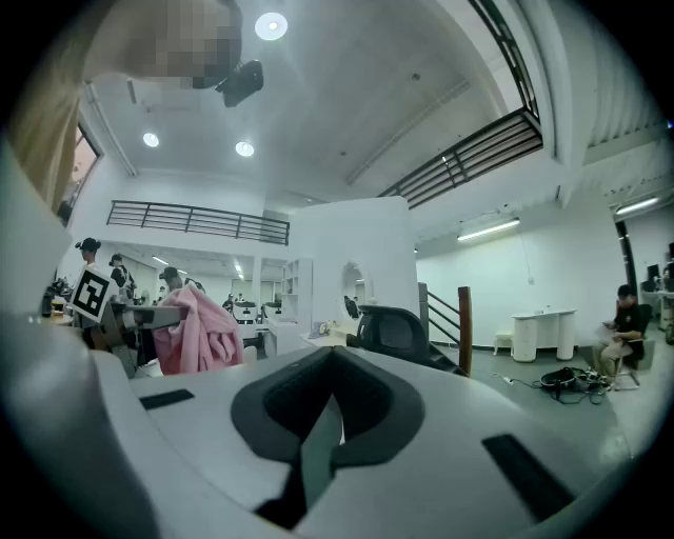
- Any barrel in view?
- No
